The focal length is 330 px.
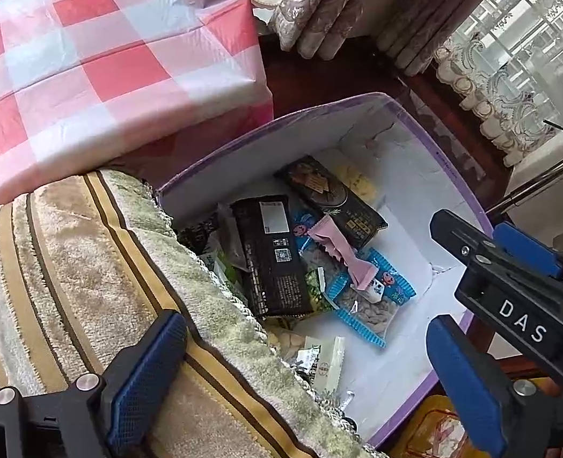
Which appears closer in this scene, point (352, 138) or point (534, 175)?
point (352, 138)

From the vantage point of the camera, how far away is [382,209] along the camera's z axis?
0.440 meters

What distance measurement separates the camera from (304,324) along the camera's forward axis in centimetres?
32.5

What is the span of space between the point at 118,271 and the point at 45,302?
33 mm

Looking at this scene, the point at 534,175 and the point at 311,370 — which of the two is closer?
the point at 311,370

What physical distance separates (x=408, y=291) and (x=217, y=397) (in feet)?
1.065

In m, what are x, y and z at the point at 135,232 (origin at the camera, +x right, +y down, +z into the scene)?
(-0.068, 0.002, 0.143)

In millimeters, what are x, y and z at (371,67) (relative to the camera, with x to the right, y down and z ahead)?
(462, -851, 1547)

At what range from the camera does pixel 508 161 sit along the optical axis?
1.442 m

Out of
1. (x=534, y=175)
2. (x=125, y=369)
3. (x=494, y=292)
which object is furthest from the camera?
(x=534, y=175)

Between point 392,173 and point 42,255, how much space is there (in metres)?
0.405

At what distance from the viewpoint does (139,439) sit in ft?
0.225

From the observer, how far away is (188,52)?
233mm

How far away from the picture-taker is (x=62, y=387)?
0.078 metres

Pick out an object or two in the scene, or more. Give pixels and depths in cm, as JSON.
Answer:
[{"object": "striped plush cushion", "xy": [44, 283], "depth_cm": 9.6}]

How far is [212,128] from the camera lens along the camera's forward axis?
0.250 meters

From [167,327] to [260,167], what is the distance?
25.2 cm

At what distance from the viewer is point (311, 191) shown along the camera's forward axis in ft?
1.219
